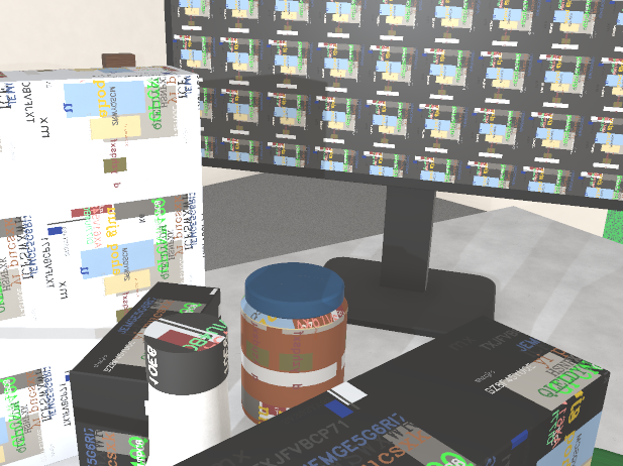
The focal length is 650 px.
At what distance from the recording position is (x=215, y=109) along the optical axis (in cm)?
77.3

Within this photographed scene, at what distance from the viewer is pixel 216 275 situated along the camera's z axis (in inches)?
33.03

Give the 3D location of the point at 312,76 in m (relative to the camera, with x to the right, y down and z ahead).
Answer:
(0.001, -0.175, 0.727)

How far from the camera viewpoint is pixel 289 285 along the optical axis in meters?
0.528

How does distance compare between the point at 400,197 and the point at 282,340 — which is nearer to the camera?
the point at 282,340

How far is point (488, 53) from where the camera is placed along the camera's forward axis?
26.30 inches

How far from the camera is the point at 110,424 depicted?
31.7 cm

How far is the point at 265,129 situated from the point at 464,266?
0.338 metres

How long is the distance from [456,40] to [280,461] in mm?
567

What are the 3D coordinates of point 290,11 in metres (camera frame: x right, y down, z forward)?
(-0.023, -0.241, 0.710)

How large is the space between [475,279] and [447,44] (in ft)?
0.995

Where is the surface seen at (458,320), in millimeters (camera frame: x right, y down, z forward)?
(163, 97, 723)

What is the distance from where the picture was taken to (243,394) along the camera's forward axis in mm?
556

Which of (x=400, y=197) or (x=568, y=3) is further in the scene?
(x=400, y=197)

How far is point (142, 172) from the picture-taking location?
468 mm

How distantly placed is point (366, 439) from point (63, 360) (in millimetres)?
338

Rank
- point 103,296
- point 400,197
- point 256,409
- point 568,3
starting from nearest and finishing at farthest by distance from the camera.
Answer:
point 103,296, point 256,409, point 568,3, point 400,197

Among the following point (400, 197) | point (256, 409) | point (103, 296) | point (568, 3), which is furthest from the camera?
point (400, 197)

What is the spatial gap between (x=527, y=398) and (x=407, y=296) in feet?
1.786

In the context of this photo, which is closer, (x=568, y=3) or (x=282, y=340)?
(x=282, y=340)

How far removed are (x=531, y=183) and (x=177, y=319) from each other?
1.781 feet

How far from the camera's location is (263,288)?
0.522m

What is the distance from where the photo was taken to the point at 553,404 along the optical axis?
231 millimetres
